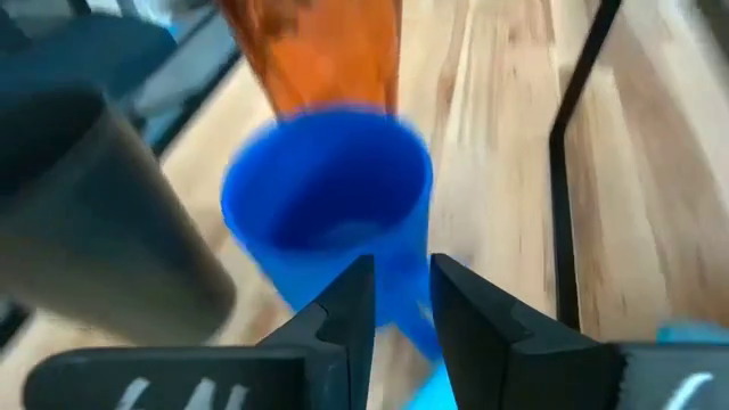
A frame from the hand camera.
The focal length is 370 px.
<question>How much distance separates the camera from the blue mug at pixel x=325, y=203 (centimetres)? No need to be exact. Digits only.</question>
<answer>21</answer>
<question>Teleop check — nudging the hand 1 centimetre forward, would it still be short of the black cup at pixel x=109, y=262?</question>
<answer>Yes.</answer>
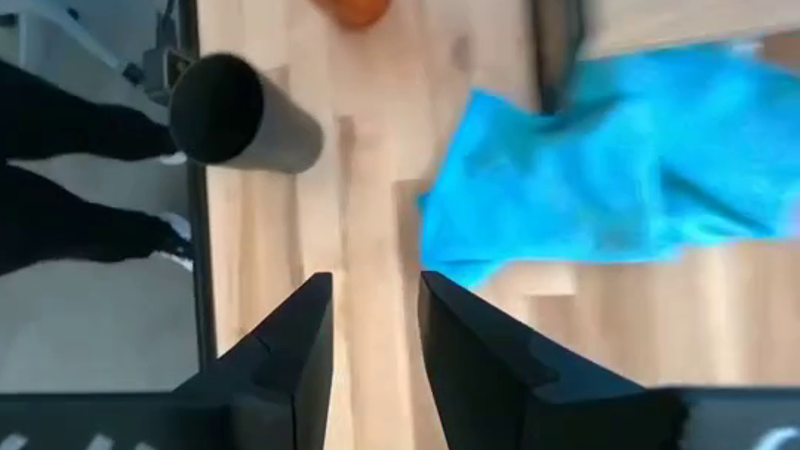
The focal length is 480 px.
<question>How much distance separates the camera from the light-blue cloth at pixel x=620, y=179 (centimetres)? No need to be exact. Digits only.</question>
<answer>33</answer>
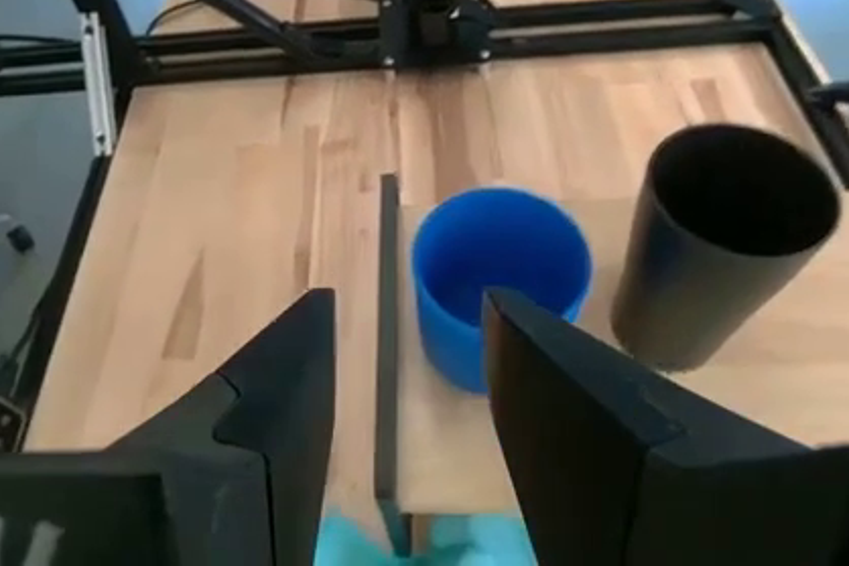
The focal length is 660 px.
<question>How much distance separates the camera from the light-blue cloth at pixel x=484, y=532 (centimetres)? No need to be exact. Digits only.</question>
<answer>43</answer>
